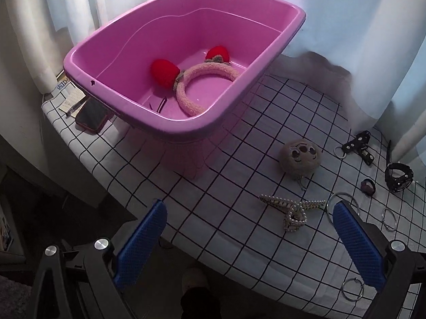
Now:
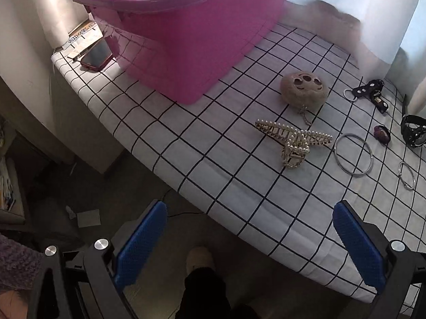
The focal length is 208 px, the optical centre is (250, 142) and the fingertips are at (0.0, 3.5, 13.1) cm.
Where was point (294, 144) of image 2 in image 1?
[294, 218]
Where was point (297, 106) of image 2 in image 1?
[294, 175]
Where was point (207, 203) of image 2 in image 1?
[224, 268]
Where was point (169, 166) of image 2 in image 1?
[187, 240]
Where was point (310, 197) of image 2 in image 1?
[307, 254]
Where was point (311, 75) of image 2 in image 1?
[307, 143]
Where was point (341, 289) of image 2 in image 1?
[335, 317]
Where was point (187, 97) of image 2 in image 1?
[194, 172]
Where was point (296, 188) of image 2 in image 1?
[296, 247]
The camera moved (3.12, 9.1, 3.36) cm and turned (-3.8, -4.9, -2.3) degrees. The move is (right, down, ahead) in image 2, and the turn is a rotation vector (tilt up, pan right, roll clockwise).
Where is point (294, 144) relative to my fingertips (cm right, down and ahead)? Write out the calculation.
Same point in image 1: (294, 218)
Lens distortion: small
Corrected for the turn = (294, 218) rotated by (3.8, 4.9, 2.3) degrees = (309, 206)
Disparity in y = 206 - 144 = 62 px
Pixels from centre = 206 - 142 = 64 px
Depth = (focal length * move down - pixels from centre * move ahead) / disparity = (208 * 9.1 - 64 * 3.36) / 62 = (1892.8 - 215.04) / 62 = 1677.76 / 62 = 27.1 cm
Right of the camera = (x - centre x) * depth / focal length = (294 - 250) * 27.1 / 208 = 5.7 cm
Down from the camera = (y - centre y) * depth / focal length = (144 - 142) * 27.1 / 208 = 0.3 cm
From the fingertips = (right, down, depth) - fingertips = (5.7, 0.3, 27.1) - (0.0, 3.5, 13.1) = (5.7, -3.2, 14.0) cm
Is that point where the fingertips would close? no
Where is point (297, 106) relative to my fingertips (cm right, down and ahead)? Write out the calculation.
Same point in image 1: (294, 175)
Lens distortion: small
Corrected for the turn = (294, 175) rotated by (3.8, 4.9, 2.3) degrees = (311, 164)
Disparity in y = 164 - 106 = 58 px
Pixels from centre = 164 - 142 = 22 px
Depth = (focal length * move down - pixels from centre * move ahead) / disparity = (208 * 9.1 - 22 * 3.36) / 58 = (1892.8 - 73.92) / 58 = 1818.88 / 58 = 31.4 cm
Right of the camera: about 7.3 cm
Down from the camera: about -5.6 cm
From the fingertips = (right, down, depth) - fingertips = (7.3, -5.6, 31.4) - (0.0, 3.5, 13.1) = (7.3, -9.1, 18.3) cm
Is that point where the fingertips would close? no
